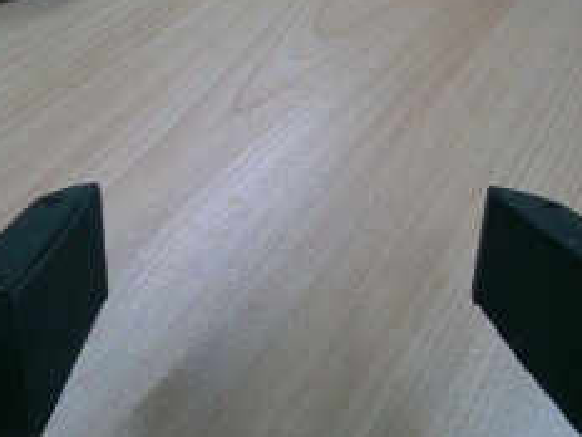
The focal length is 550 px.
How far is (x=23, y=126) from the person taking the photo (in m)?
0.156

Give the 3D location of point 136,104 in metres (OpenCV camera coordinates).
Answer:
(-0.048, -0.036, 0.165)

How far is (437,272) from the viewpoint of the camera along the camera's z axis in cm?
14.0

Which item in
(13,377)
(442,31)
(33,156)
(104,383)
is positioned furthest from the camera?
(442,31)

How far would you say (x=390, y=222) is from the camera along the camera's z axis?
147 millimetres

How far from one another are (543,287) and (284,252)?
67 millimetres

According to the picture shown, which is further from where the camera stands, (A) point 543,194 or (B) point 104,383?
(A) point 543,194

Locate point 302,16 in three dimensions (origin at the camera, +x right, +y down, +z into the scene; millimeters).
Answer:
(4, -73, 194)

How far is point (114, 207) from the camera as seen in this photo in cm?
14.3

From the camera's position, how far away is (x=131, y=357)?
0.399ft

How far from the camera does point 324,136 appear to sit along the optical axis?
6.40 inches

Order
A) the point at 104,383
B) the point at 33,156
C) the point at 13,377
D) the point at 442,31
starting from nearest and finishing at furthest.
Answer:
the point at 13,377, the point at 104,383, the point at 33,156, the point at 442,31

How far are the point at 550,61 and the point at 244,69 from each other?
0.336 feet

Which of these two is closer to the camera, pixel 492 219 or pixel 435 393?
pixel 492 219

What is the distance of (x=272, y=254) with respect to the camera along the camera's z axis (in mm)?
139

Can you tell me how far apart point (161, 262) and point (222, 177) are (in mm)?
31

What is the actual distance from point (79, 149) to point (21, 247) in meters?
0.089

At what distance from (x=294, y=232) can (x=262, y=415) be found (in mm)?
47

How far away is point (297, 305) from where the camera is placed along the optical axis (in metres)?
0.132

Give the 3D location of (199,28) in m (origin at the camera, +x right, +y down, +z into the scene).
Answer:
(-0.032, -0.067, 0.187)

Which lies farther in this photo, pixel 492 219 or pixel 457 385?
pixel 457 385

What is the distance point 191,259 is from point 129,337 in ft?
0.080

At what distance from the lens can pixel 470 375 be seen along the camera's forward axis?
0.126 meters
